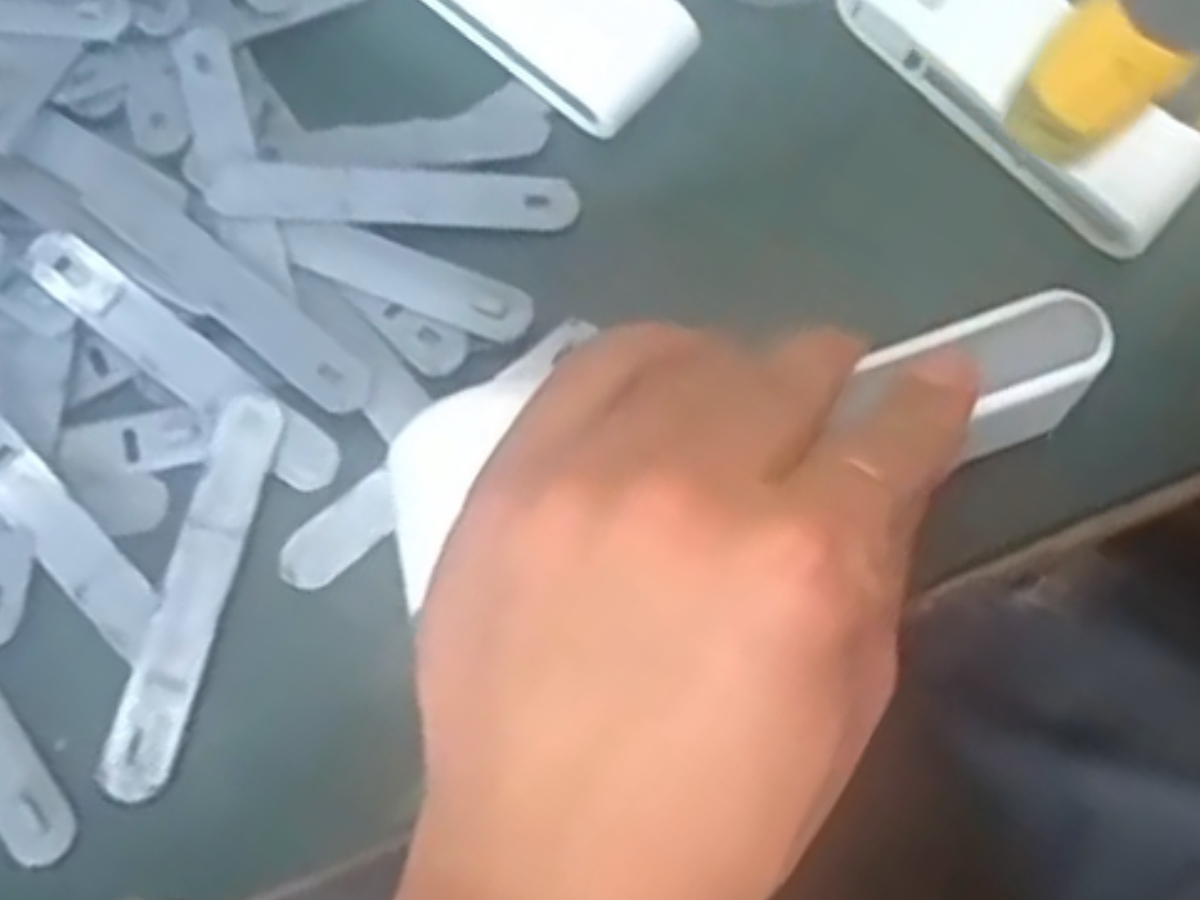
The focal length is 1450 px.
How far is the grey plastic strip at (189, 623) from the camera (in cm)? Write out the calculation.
Edges: (264, 395), (122, 802)
Actual size: about 10.2 cm
Apparent size = sqrt((264 - 122)^2 + (802 - 395)^2) = 431 px
Distance from the camera = focal length * actual size / apparent size = 1450 * 10.2 / 431 = 34.3 cm
